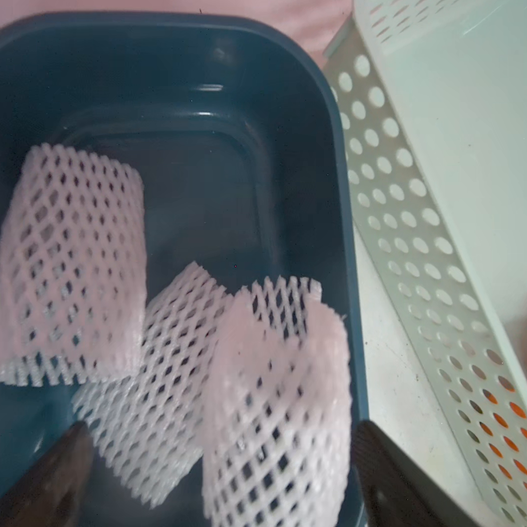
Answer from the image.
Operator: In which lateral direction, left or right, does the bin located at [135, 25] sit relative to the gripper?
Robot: Going by the photo, left.
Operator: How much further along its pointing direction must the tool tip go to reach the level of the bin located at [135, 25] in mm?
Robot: Roughly 98 mm.
